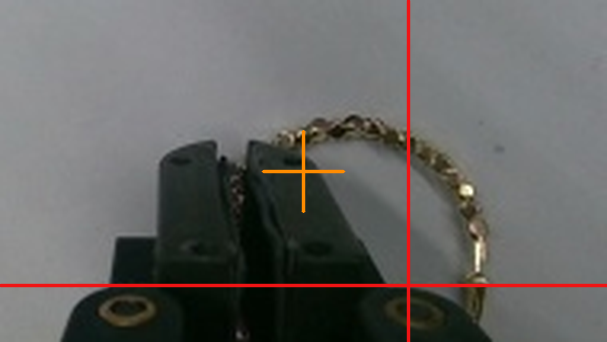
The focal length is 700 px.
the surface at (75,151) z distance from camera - 11.3 centimeters
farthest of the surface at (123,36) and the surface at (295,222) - the surface at (123,36)
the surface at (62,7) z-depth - 11.8 centimeters
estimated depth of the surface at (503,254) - 11.9 centimeters
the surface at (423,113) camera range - 12.2 centimeters
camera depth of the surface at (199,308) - 7.2 centimeters
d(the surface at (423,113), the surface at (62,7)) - 6.5 centimeters
